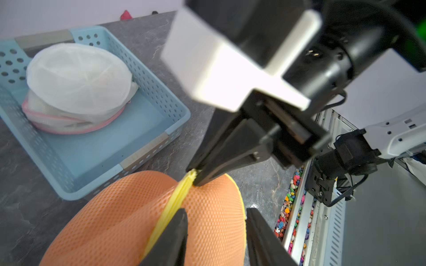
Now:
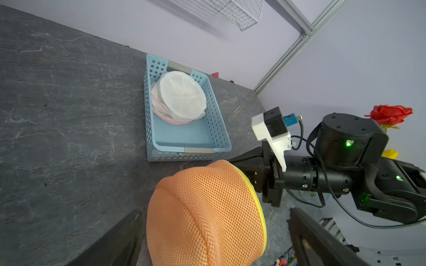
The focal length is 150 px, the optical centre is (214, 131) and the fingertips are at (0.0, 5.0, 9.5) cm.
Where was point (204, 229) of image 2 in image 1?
out of view
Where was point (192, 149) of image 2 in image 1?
[133, 156]
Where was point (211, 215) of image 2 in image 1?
out of view
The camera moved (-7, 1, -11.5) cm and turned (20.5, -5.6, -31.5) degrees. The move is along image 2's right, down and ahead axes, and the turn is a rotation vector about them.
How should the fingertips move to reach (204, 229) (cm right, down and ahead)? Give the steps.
Match in image 1: out of view, so can't triangulate
Depth ≈ 16.1 cm
Right of the camera ≈ -1.1 cm
Down from the camera ≈ 9.9 cm
From the fingertips = (right, down, depth) - fingertips = (-1.1, 9.9, 16.1) - (0.0, 5.0, 9.5) = (-1.1, 4.9, 6.6) cm
If I closed now, would that point be between the fingertips? no
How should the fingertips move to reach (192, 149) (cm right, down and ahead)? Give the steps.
Match in image 1: (133, 156)
Lens distortion: small
With the camera's turn undone = (133, 156) rotated by (-20.5, 5.6, 31.5) degrees = (130, 165)
Shift in x = 130 - 192 = -62 px
Pixels from centre = 130 - 214 = -84 px
Depth = (focal length · move right - pixels from centre · move ahead) / shift = (150 · (-7) - (-84) · (-11.5)) / (-62) = (-1050 - 966) / (-62) = -2016 / (-62) = 32.5 cm
Right of the camera ≈ -4.9 cm
Down from the camera ≈ 3.6 cm
From the fingertips = (right, down, depth) - fingertips = (-4.9, 3.6, 32.5) - (0.0, 5.0, 9.5) = (-4.9, -1.4, 23.0) cm
If I closed now, would that point be between the fingertips? no
